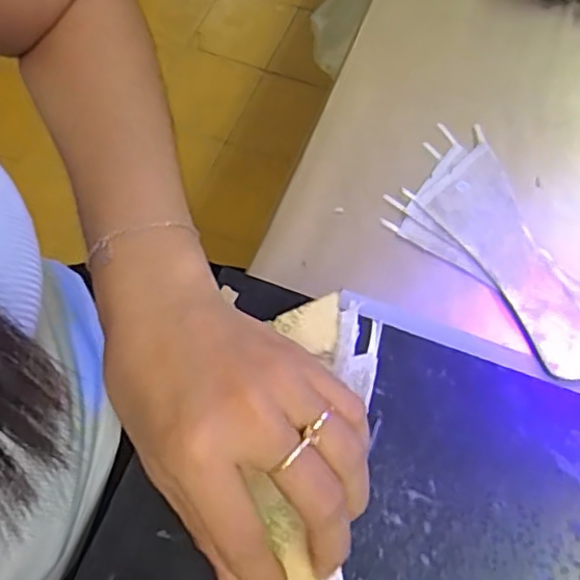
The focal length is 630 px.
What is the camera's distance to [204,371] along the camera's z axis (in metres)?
0.249

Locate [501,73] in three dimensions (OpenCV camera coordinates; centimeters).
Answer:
(15.8, -16.3, 44.7)

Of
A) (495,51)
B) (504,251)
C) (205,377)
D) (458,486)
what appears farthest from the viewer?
(495,51)

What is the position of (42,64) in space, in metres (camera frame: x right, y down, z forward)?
(-0.130, -0.119, 0.324)

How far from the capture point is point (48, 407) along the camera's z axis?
221 millimetres

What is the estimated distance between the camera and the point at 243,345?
0.266 m

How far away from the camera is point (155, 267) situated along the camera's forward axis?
282 millimetres

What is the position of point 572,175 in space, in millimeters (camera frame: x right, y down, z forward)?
(191, -78, 412)

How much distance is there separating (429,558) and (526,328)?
142mm

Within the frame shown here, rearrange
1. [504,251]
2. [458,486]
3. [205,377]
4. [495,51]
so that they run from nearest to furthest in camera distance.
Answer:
[205,377] → [458,486] → [504,251] → [495,51]

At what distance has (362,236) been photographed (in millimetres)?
412

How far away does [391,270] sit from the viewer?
40.2 cm

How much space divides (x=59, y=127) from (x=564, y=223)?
0.310 metres

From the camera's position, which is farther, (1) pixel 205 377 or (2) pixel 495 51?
(2) pixel 495 51

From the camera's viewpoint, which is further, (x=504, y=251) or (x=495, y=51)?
(x=495, y=51)

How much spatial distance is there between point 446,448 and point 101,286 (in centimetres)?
18.1

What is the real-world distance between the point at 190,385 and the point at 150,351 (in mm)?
27

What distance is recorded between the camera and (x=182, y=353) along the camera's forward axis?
257 millimetres

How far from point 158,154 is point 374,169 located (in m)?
0.170

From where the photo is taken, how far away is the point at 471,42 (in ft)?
1.516

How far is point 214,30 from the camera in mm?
1388
